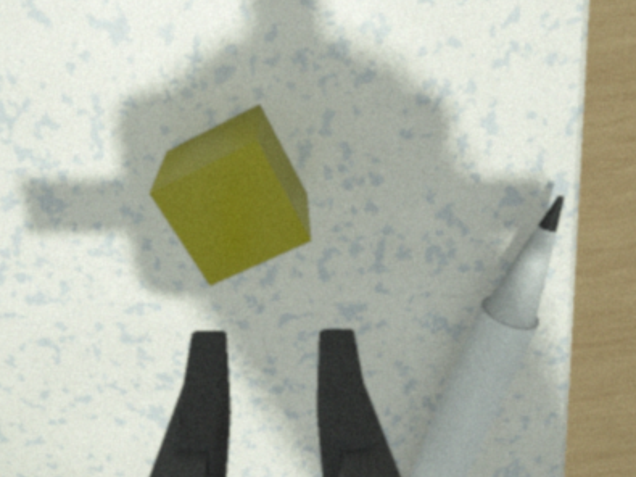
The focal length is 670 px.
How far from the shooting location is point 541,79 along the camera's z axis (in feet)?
0.473

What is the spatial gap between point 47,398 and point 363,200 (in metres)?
0.102

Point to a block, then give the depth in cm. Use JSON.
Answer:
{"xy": [232, 197], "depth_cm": 12.7}

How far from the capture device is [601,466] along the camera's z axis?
1533 mm

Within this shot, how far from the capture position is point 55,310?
0.538 feet

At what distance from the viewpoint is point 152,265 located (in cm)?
16.0

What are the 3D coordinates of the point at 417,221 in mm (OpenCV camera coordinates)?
(23, -4, 158)

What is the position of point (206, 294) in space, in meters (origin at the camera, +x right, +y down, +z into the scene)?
(-0.028, 0.014, 0.164)

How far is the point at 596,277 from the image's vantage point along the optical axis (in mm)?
1296

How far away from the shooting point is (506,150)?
0.151m

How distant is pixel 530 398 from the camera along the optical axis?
18.5cm

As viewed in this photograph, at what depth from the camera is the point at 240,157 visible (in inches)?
4.87
